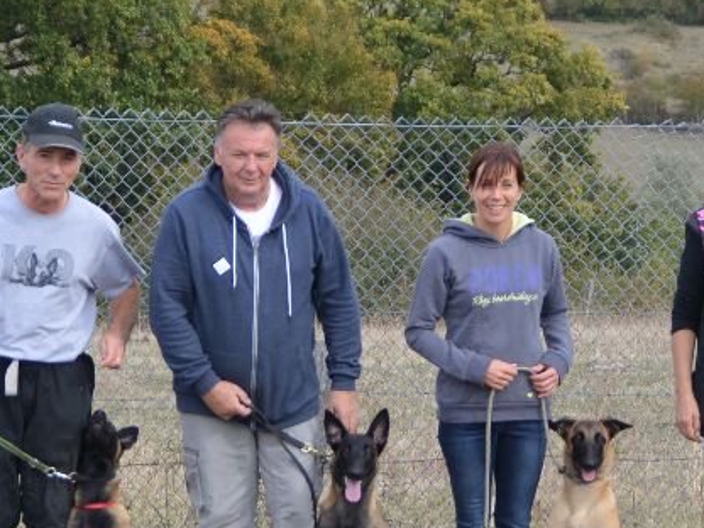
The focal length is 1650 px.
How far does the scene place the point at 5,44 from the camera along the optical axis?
108 feet

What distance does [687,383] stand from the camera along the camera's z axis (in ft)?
18.7

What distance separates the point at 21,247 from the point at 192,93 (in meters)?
29.2

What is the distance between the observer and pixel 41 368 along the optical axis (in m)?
5.83

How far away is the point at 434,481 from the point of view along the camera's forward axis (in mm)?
8695

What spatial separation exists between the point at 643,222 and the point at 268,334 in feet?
10.4

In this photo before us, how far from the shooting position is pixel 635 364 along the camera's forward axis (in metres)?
7.67

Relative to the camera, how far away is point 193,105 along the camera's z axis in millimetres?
34705

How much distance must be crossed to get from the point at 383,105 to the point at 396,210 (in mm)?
28571

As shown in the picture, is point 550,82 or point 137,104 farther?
point 550,82

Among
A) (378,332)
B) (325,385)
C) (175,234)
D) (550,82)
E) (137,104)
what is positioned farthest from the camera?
(550,82)

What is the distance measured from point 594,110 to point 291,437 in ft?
111

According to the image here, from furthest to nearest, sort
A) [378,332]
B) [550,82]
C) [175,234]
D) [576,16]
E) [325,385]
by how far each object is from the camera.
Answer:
[576,16] → [550,82] → [378,332] → [325,385] → [175,234]

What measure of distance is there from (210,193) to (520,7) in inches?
1339

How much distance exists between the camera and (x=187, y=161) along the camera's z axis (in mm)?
8525

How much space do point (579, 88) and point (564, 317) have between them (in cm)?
3379

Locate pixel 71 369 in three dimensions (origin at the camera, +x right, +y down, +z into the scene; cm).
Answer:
(-99, 37, 588)

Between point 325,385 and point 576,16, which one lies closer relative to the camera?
point 325,385

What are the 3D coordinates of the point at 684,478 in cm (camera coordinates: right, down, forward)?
(172, 111, 853)

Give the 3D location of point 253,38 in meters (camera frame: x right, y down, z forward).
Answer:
(-2.17, -4.96, 36.36)

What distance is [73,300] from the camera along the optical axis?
5830 millimetres

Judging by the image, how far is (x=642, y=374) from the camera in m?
12.5
